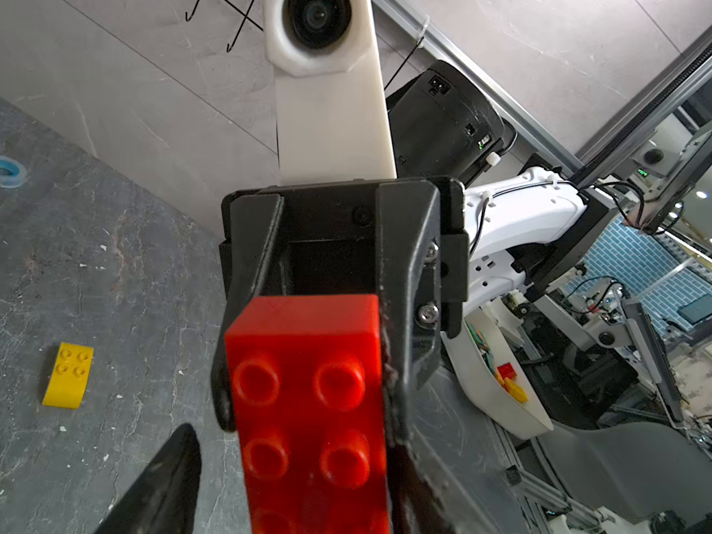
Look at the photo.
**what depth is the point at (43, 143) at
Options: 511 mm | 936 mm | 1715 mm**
511 mm

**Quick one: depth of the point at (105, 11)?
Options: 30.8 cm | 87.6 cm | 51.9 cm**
51.9 cm

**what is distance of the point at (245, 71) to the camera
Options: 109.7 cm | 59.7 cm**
59.7 cm

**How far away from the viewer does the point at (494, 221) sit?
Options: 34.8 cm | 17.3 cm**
34.8 cm

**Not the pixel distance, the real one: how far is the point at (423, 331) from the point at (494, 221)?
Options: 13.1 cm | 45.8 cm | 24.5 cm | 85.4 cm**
24.5 cm

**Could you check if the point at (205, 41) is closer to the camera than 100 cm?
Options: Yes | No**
Yes

